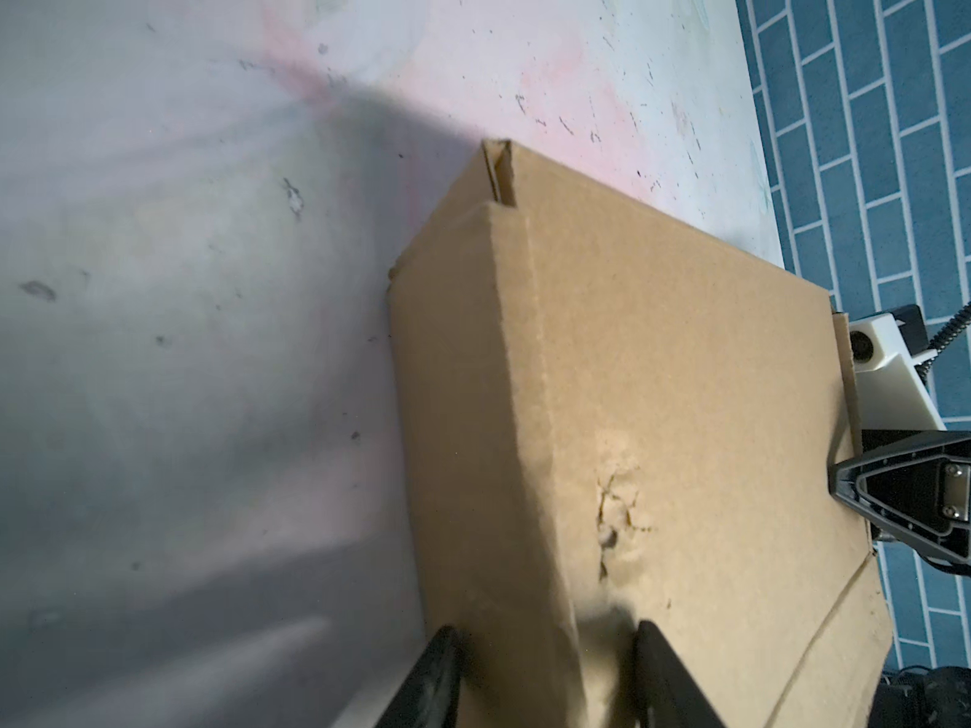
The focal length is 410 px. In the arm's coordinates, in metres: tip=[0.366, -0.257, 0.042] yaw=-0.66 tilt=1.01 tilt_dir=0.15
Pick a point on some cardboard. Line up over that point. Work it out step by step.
Cardboard: at (625, 400)
Spot straight below the gripper: (538, 642)
Gap right in the picture ≈ 0.014 m
Gap up in the picture ≈ 0.052 m
Picture right, in the arm's axes = (cos(yaw), sin(yaw)) = (cos(-0.66), sin(-0.66)) = (0.790, -0.613)
Picture up, in the arm's axes = (-sin(yaw), cos(yaw)) = (0.613, 0.790)
Move = gap right × picture right + gap up × picture up = 0.014 × (0.790, -0.613) + 0.052 × (0.613, 0.790) = (0.043, 0.032) m
New position = tip + move = (0.366, -0.257) + (0.043, 0.032) = (0.409, -0.225) m
Length of the move = √(0.043² + 0.032²) = 0.054 m
Lined up to begin with (within 0.02 m)? 0.054 ≥ 0.02, so no
